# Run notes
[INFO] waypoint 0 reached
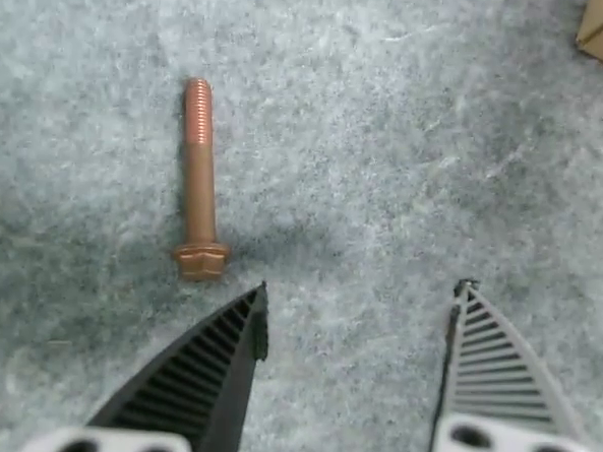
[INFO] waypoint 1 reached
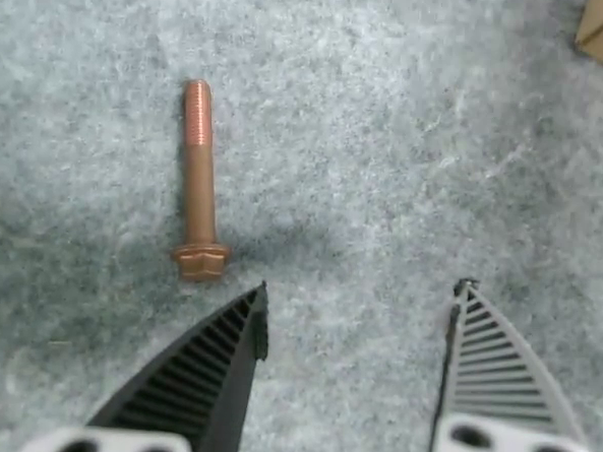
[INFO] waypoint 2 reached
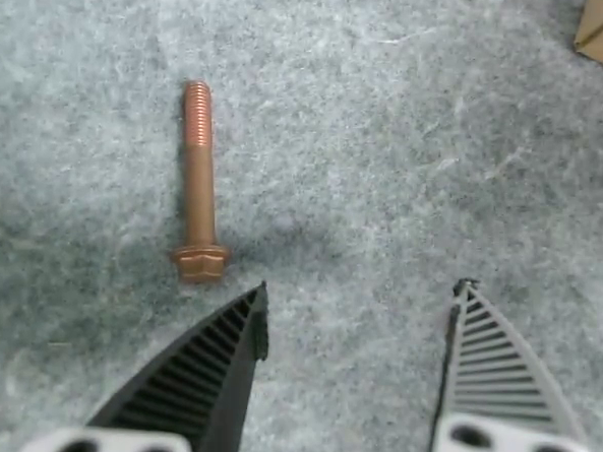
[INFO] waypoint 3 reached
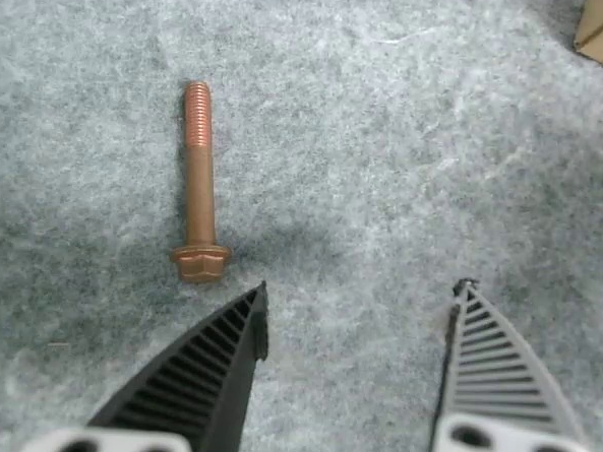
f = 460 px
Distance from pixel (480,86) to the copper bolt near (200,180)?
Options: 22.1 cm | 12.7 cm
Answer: 12.7 cm
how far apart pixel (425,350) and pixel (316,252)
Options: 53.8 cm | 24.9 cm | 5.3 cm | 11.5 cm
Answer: 5.3 cm
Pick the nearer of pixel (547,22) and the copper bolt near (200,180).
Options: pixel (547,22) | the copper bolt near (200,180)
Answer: the copper bolt near (200,180)
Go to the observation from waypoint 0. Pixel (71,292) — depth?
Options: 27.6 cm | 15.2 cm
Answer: 15.2 cm
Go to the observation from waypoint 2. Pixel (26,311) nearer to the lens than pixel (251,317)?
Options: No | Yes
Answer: No
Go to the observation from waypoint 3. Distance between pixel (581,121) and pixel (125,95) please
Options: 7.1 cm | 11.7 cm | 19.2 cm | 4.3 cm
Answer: 19.2 cm
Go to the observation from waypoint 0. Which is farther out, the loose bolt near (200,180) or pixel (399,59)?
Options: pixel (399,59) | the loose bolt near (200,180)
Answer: pixel (399,59)
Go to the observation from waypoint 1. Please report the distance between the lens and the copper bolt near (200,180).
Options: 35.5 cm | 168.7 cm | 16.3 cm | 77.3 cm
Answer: 16.3 cm
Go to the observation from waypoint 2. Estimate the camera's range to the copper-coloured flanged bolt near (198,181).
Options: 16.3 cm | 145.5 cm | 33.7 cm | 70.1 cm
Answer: 16.3 cm
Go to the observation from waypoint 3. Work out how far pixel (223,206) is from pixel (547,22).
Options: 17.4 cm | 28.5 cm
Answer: 17.4 cm
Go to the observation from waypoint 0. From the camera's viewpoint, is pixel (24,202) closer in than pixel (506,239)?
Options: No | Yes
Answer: Yes
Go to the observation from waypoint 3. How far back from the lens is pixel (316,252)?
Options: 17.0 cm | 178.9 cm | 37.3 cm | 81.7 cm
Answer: 17.0 cm
